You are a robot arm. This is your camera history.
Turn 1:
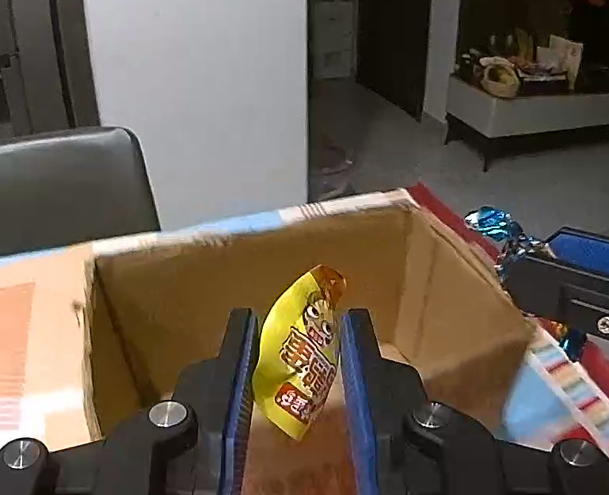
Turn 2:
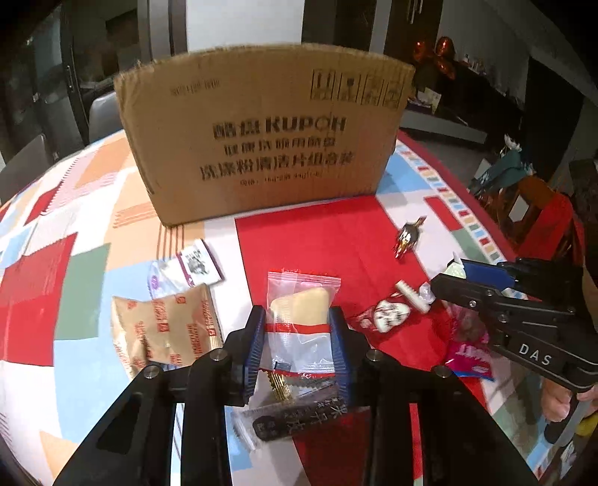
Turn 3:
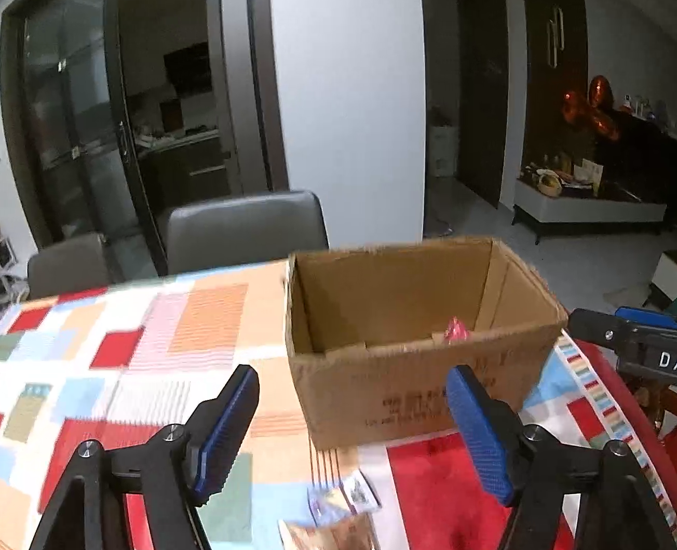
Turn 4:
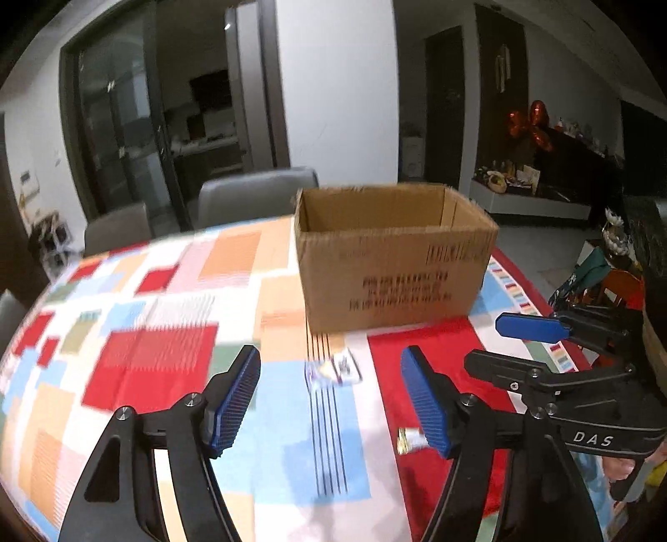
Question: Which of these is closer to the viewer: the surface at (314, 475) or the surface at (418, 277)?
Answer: Closer: the surface at (314, 475)

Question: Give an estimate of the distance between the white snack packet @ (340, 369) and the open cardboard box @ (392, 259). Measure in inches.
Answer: Approximately 5.5 in.

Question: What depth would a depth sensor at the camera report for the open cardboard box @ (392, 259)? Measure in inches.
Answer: Approximately 10.4 in.

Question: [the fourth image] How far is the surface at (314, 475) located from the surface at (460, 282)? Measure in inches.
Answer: Around 10.9 in.

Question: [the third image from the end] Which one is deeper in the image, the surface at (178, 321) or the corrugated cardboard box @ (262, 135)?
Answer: Probably the corrugated cardboard box @ (262, 135).

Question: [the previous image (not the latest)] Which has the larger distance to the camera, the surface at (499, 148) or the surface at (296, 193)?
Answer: I think the surface at (499, 148).

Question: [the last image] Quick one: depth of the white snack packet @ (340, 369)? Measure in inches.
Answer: 11.4 in.

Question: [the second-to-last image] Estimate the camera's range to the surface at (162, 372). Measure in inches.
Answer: Approximately 15.9 in.

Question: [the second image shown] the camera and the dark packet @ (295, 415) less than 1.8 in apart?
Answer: no

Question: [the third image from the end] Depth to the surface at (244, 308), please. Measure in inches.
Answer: The surface at (244, 308) sits about 6.5 in away.

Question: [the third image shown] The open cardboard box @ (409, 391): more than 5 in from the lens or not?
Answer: yes

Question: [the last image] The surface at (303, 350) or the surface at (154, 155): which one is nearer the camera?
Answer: The surface at (303, 350).

